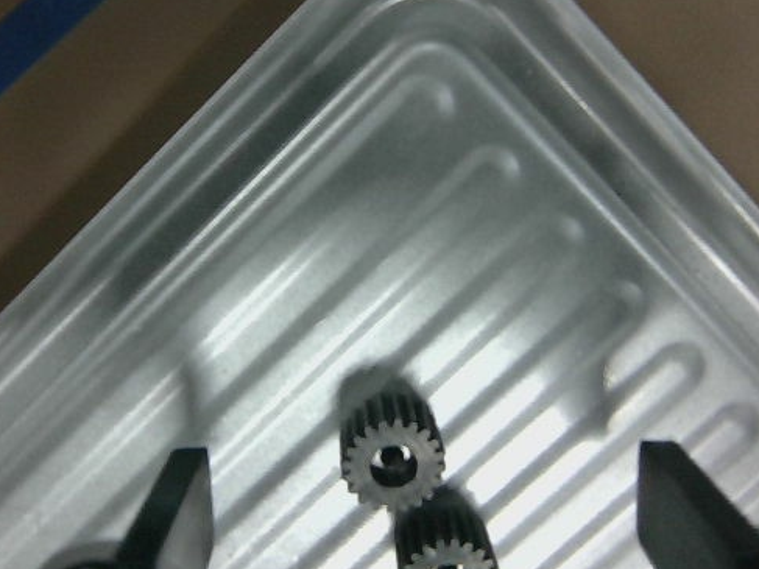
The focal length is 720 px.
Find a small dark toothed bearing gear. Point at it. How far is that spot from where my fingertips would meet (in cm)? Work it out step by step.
Where the fingertips would meet: at (419, 463), depth ≈ 16.0 cm
Small dark toothed bearing gear: at (441, 538), depth ≈ 15.3 cm
Ahead = object depth − fingertip depth = 15.3 − 16.0 = -0.7 cm
Right of the fingertips ≈ 0.4 cm
Down from the fingertips ≈ 1.4 cm
Straight-line distance = √(ahead² + right² + down²) = √((-0.7)² + 0.4² + 1.4²) = 1.6 cm
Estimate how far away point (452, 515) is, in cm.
15.9
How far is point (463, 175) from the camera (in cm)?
15.0
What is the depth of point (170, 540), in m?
0.12
